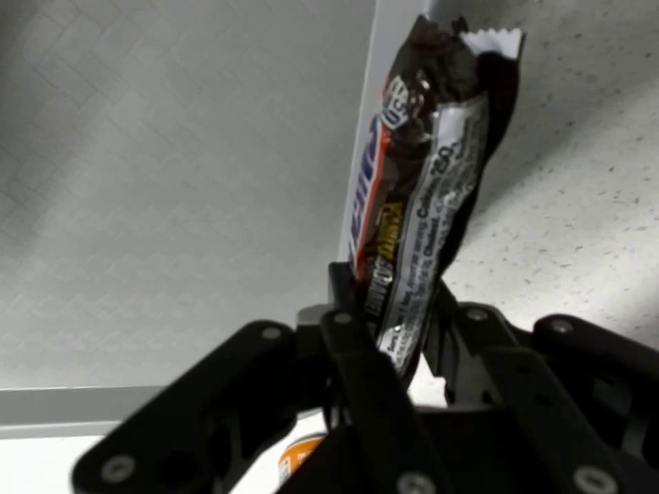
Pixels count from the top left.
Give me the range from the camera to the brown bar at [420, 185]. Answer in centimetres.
Around 12.4 centimetres
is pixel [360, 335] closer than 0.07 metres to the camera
No
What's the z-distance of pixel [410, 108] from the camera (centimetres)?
Around 11.7 centimetres
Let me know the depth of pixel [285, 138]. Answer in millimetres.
Around 170 millimetres
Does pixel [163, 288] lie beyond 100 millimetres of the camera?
Yes
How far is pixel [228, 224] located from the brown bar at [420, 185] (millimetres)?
Around 89 millimetres
